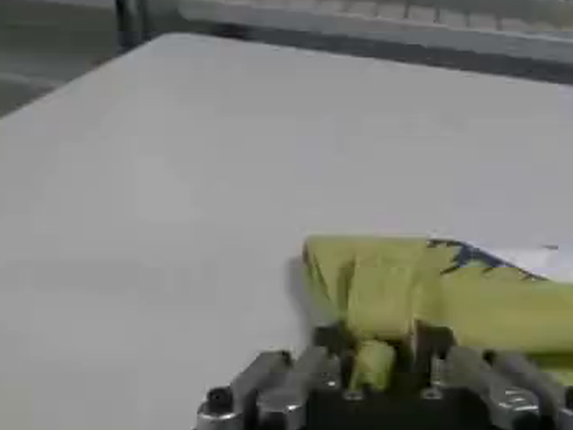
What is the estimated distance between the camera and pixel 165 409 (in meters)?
0.20

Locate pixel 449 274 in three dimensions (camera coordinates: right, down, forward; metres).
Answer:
(0.077, 0.028, 0.249)

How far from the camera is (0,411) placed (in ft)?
0.66

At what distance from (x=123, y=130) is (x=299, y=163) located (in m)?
0.13

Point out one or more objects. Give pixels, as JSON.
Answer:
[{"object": "lime fabric", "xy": [376, 361]}]

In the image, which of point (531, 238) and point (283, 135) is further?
point (283, 135)

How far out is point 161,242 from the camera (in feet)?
0.94

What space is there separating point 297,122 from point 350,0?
760 millimetres

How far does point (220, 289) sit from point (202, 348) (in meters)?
0.04

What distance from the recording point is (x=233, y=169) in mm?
352

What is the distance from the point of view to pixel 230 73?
20.00 inches

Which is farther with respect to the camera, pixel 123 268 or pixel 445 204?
pixel 445 204

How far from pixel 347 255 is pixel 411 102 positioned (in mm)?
251

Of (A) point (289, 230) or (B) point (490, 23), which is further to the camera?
(B) point (490, 23)

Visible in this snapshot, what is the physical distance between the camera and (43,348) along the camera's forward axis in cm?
22.4

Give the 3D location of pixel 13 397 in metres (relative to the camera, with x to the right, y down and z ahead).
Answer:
(-0.096, 0.065, 0.204)

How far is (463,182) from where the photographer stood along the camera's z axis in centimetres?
34.3

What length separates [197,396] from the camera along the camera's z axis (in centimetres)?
20.4
